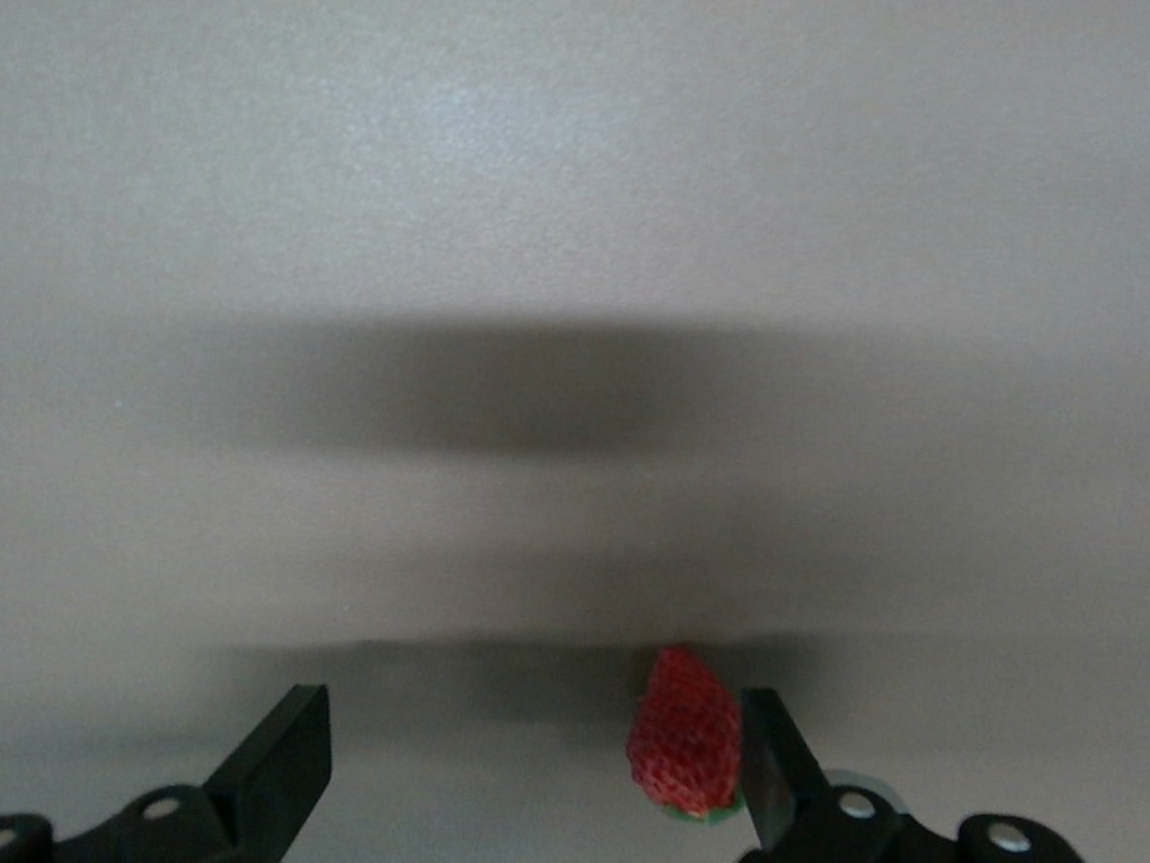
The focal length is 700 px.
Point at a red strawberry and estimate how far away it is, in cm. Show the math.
Location: (685, 732)
Edge pixels: (683, 648), (683, 811)
Apparent span = 811 − 648 = 163 px
True span ≈ 3.5 cm
Distance from the camera = focal length × true span / apparent span = 700 × 3.5 / 163 = 15.0 cm
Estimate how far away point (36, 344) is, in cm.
14.3
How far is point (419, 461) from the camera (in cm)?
15.5
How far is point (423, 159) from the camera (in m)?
0.139
